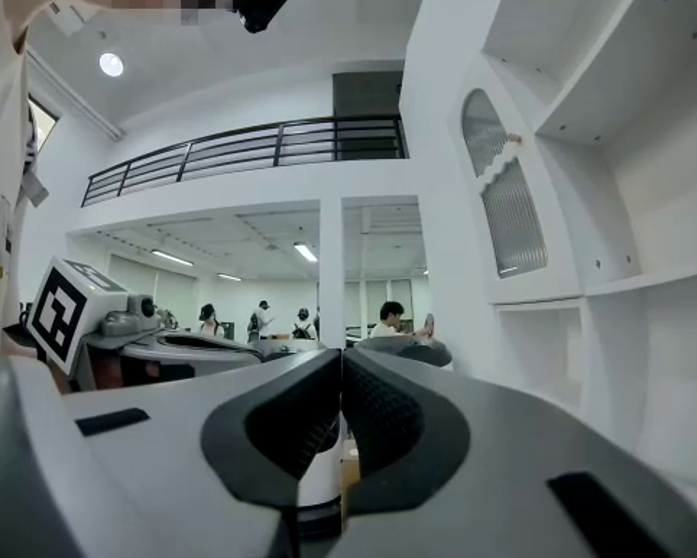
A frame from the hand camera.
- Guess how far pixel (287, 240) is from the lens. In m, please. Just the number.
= 3.86
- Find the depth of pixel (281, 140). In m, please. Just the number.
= 2.42
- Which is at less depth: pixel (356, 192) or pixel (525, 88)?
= pixel (525, 88)
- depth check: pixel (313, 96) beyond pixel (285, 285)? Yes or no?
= no
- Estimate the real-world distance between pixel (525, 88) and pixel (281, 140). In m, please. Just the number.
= 2.83
